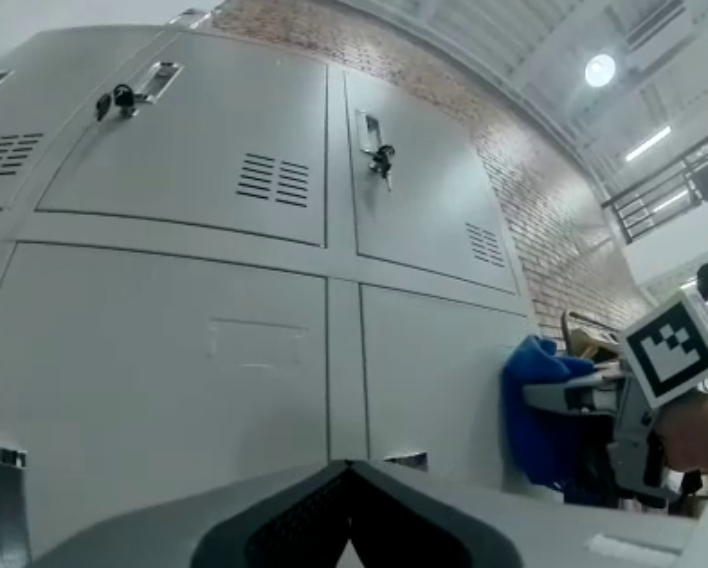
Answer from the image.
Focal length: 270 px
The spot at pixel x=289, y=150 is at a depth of 0.295 m.
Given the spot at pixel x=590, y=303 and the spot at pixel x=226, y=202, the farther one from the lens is the spot at pixel x=590, y=303.
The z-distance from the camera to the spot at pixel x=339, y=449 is 0.171 m.
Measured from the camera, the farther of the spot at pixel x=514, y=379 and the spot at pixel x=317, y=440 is the spot at pixel x=514, y=379.
